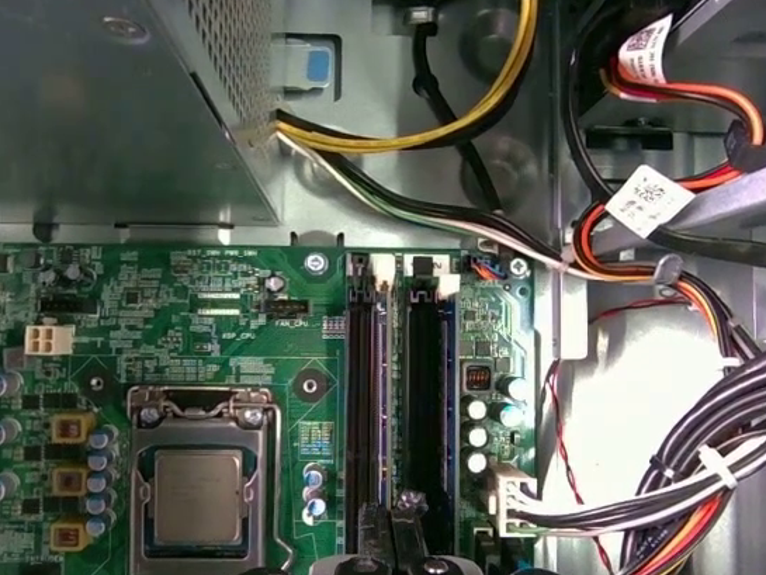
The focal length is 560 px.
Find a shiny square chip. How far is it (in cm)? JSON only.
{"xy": [196, 492], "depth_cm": 18.9}
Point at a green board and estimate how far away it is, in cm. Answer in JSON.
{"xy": [190, 318], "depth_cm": 19.7}
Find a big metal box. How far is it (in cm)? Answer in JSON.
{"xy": [78, 92], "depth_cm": 9.1}
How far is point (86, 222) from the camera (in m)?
0.202
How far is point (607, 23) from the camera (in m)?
0.152
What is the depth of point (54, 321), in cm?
19.5
